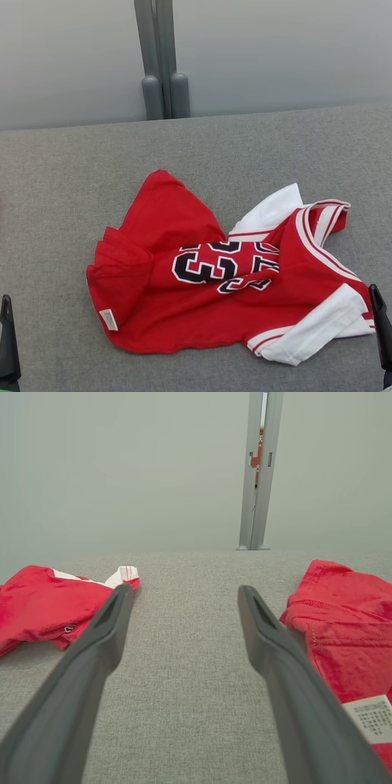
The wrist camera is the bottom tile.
* **the grey metal post seen at (259, 474) z distance from camera:** 71.7 cm
* **depth of point (189, 757):** 19.1 cm
* **farther of the red basketball jersey seen at (351, 654) and the small white care label seen at (374, 719):** the red basketball jersey
